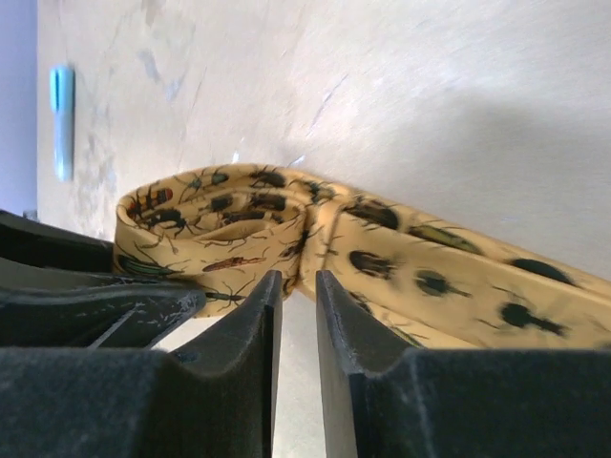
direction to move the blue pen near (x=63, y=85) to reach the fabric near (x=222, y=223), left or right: right
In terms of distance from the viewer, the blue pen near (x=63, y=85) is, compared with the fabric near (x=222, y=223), farther.
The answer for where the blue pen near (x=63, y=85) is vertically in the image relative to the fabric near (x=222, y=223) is up.
